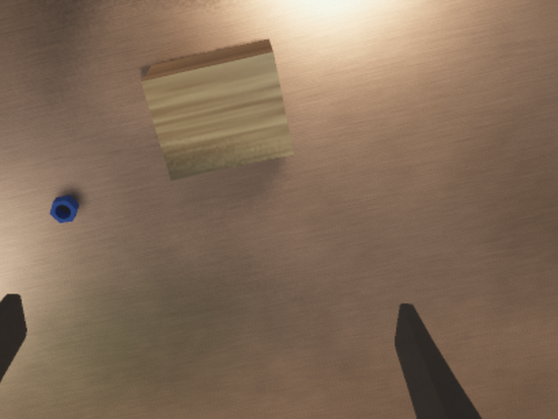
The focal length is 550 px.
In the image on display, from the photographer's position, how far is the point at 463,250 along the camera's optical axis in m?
0.246

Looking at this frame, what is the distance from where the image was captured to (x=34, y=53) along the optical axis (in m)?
0.195

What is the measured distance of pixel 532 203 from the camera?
23.8cm

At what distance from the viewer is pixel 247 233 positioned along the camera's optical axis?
23.5 centimetres

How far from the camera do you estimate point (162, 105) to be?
0.182 metres

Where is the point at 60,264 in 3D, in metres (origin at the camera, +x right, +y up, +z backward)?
(-0.094, -0.024, -0.235)

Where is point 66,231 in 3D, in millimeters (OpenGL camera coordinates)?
(-90, -9, -228)

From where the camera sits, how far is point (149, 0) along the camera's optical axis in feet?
0.622

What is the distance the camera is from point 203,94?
18.1 centimetres

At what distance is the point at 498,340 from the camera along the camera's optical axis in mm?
270

